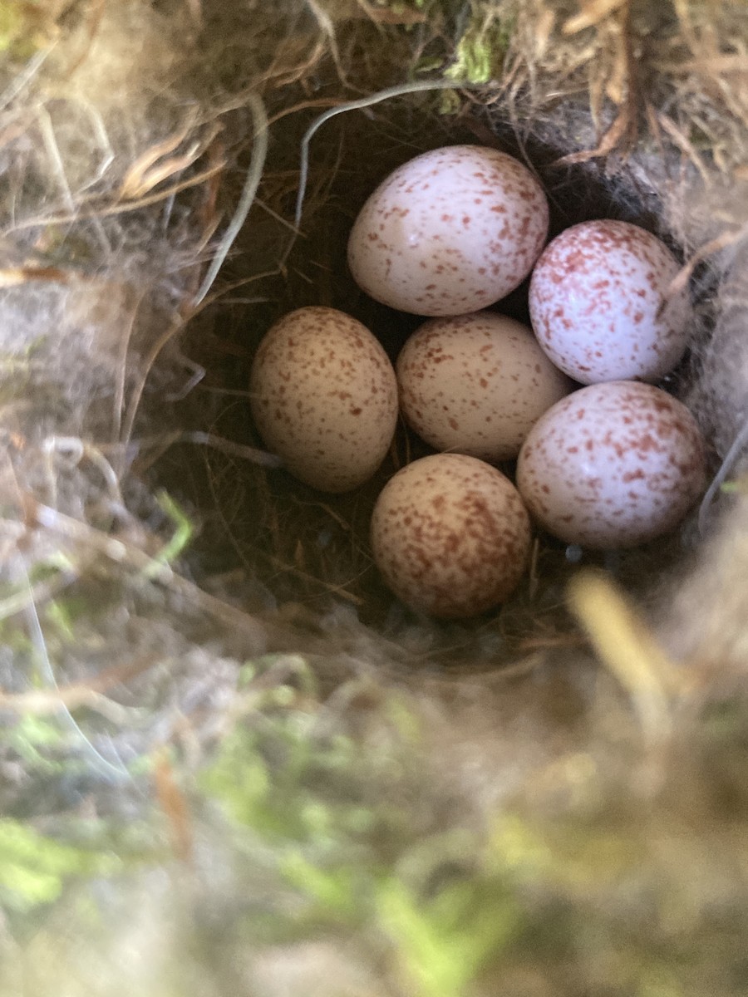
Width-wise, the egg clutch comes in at 3.3 cm.
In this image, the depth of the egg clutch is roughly 9.0 cm.
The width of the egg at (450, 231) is 1.3 cm.
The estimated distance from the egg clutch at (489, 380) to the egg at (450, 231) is 1.2 cm.
